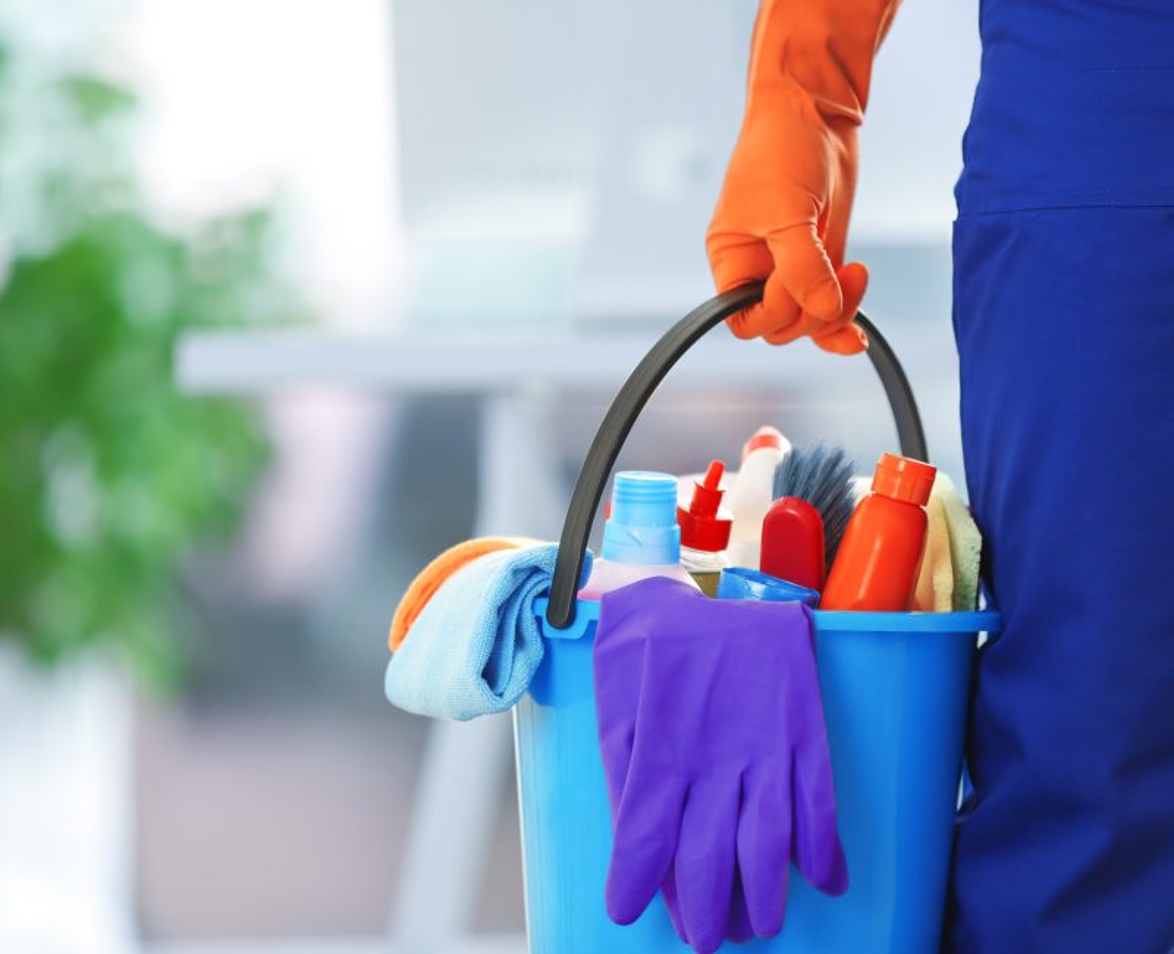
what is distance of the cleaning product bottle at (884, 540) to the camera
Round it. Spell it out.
One hundred twenty-seven centimetres
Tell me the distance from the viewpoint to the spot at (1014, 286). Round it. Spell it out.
One hundred twenty-eight centimetres
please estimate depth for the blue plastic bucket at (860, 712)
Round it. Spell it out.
One hundred twenty-six centimetres
